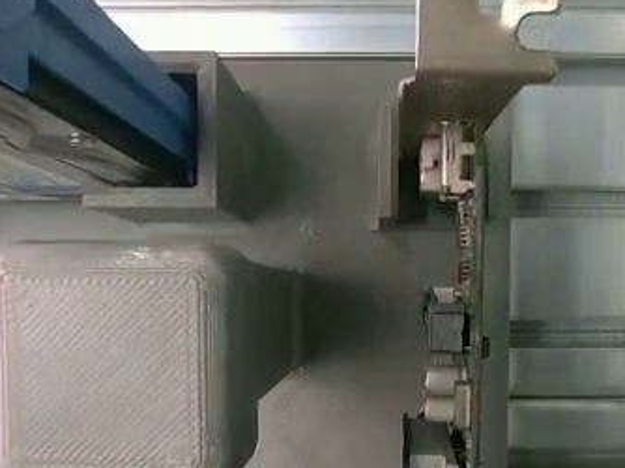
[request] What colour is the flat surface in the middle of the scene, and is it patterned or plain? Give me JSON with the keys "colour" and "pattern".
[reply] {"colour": "grey", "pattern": "plain"}
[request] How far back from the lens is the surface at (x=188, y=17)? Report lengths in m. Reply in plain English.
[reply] Relative to the camera, the surface at (x=188, y=17) sits at a depth of 0.237 meters.
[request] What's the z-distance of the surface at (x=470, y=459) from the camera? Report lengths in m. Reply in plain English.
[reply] In this image, the depth of the surface at (x=470, y=459) is roughly 0.140 meters.
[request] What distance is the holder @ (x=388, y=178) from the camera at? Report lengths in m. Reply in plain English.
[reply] The distance between the camera and the holder @ (x=388, y=178) comes out to 0.179 meters.
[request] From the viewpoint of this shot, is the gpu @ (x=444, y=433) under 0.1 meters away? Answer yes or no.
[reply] No
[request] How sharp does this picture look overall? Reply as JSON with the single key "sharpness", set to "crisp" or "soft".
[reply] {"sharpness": "soft"}
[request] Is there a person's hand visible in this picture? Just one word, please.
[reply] No
